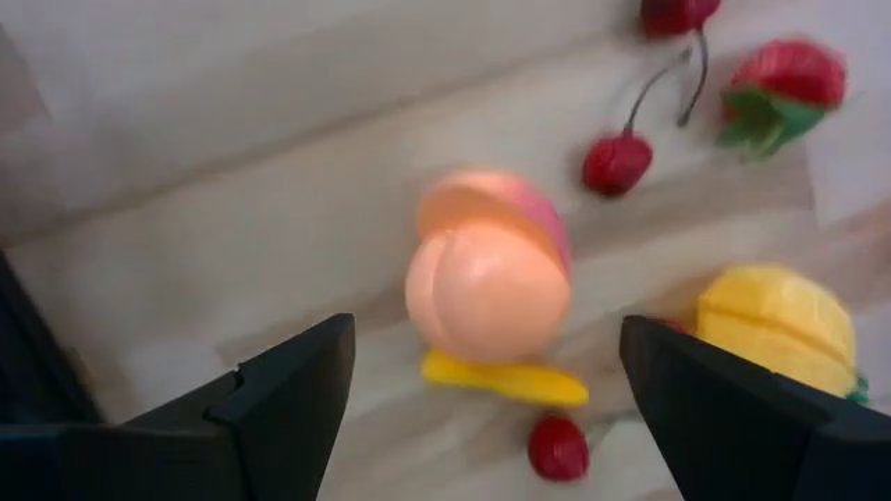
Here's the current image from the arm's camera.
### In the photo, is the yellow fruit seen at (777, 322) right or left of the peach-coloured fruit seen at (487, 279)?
right

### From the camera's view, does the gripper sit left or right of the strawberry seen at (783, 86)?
left

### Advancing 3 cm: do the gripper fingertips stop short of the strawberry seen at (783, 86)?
yes

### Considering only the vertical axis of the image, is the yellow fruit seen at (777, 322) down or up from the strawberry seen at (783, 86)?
down

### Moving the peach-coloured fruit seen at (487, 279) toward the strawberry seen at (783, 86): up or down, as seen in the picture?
up

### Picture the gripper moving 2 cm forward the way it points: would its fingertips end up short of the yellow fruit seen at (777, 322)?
yes

